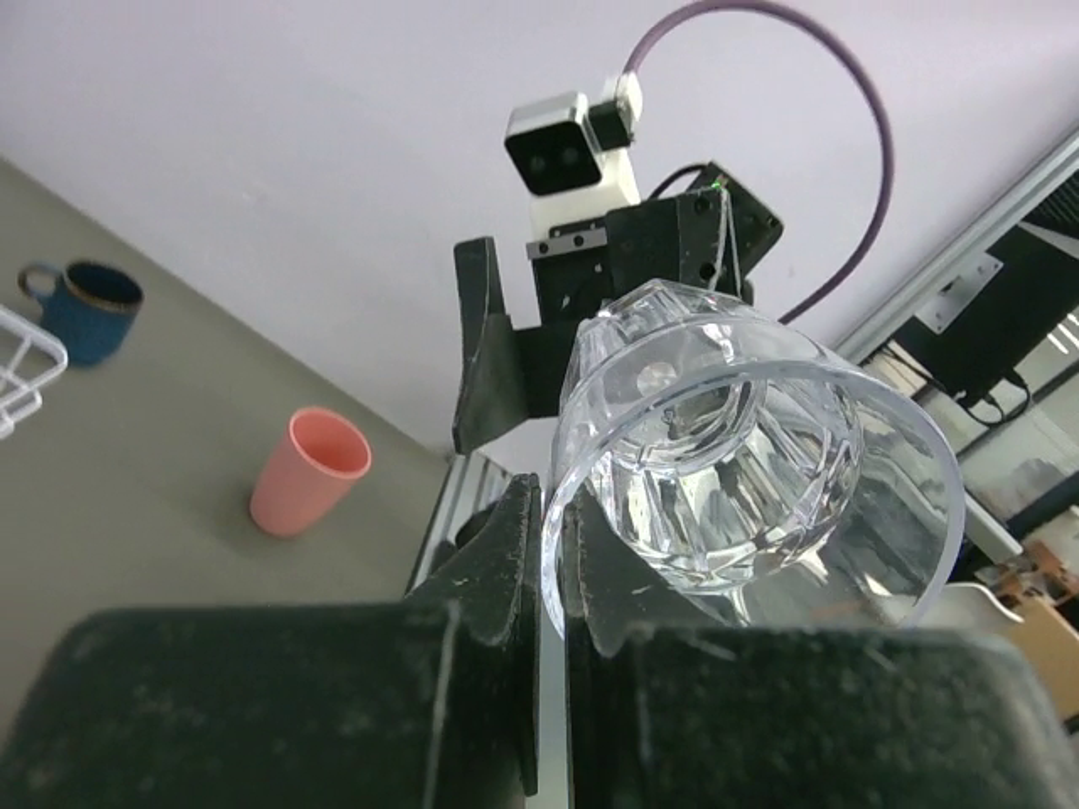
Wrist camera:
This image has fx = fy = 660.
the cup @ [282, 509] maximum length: 12.0 cm
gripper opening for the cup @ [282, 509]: 7.0 cm
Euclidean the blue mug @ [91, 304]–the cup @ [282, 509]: 23.5 cm
